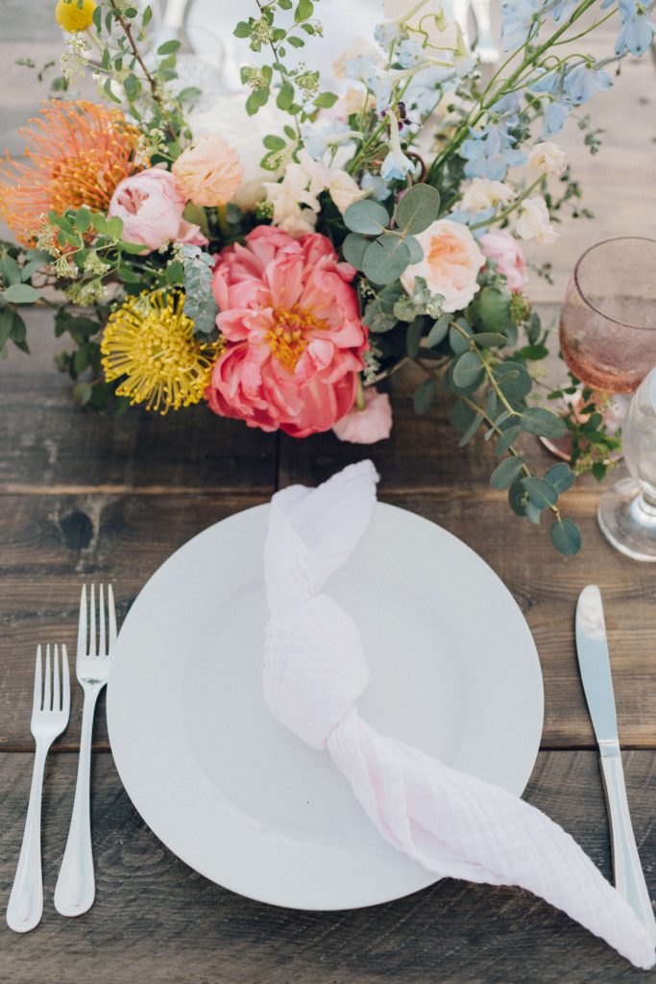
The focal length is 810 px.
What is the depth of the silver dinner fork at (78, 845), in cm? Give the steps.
Endpoints: (98, 583), (73, 917)
True span ≈ 26.6 cm
Span in the image = √((98 − 73)² + (917 − 583)²) = 335 px
Depth = focal length × true span / span in the image = 810 × 26.6 / 335 = 64.3 cm
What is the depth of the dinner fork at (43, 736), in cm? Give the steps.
Endpoints: (56, 643), (22, 934)
True span ≈ 23.3 cm
Span in the image = √((56 − 22)² + (934 − 643)²) = 293 px
Depth = focal length × true span / span in the image = 810 × 23.3 / 293 = 64.4 cm
